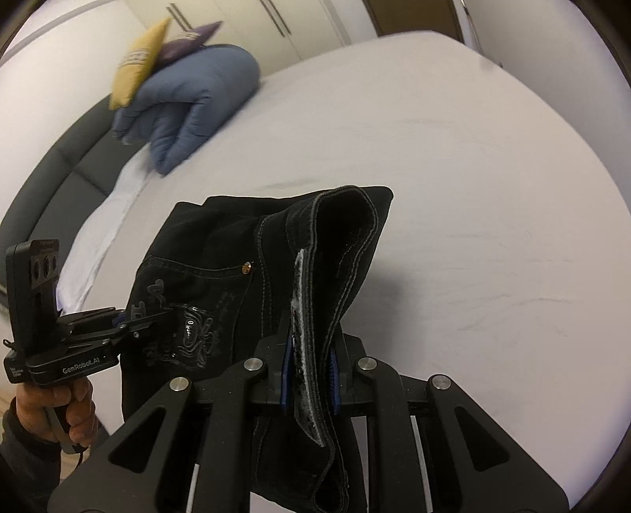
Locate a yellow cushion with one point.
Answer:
(139, 64)

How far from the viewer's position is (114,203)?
1122mm

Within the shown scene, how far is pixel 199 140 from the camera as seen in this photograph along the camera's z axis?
85.4cm

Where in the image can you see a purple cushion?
[194, 40]

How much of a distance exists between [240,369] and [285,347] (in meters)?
0.02

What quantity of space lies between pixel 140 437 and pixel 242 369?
0.05 metres

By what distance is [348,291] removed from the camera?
0.12 meters

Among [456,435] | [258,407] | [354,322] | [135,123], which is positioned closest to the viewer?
[456,435]

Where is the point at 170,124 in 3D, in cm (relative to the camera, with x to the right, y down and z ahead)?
(-65.4, -63.1, 84.0)

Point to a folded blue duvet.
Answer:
(198, 99)

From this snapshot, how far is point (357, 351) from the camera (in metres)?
0.09

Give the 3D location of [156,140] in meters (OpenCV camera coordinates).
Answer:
(-0.749, -0.582, 0.878)

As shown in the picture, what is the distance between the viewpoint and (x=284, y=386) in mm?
76

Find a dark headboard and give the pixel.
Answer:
(52,170)

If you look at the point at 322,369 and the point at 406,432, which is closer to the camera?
the point at 406,432

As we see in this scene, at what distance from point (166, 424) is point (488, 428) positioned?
9.7 centimetres

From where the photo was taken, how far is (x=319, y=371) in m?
0.09

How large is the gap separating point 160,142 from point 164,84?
286 mm

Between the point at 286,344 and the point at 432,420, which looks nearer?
the point at 432,420

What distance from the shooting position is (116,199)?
113.9 centimetres

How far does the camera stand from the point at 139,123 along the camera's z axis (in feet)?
2.74

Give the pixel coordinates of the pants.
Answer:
(221, 269)
